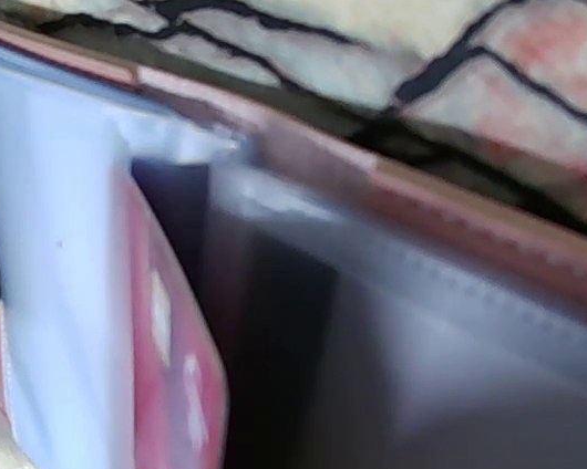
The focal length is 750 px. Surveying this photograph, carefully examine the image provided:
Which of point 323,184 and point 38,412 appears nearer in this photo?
point 323,184

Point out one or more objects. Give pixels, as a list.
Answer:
- red VIP card (178, 366)

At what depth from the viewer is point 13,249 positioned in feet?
0.449

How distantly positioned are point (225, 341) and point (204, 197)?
2.0cm

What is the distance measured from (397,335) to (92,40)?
0.234ft

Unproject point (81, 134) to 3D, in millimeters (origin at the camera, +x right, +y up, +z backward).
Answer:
(-33, 15, -112)

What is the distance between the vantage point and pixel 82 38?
0.119 metres

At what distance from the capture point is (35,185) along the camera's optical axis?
0.125m

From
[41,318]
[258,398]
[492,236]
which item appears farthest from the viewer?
[41,318]

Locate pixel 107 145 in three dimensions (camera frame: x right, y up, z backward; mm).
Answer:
(-28, 13, -108)

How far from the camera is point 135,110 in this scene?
0.337ft

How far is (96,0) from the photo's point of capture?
11.4 cm

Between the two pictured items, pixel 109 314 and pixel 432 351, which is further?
pixel 109 314

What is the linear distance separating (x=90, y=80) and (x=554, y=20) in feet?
0.237

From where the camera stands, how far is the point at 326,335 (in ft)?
0.296

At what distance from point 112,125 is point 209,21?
21mm

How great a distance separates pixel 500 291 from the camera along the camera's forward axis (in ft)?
0.240

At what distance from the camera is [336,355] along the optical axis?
0.295 feet
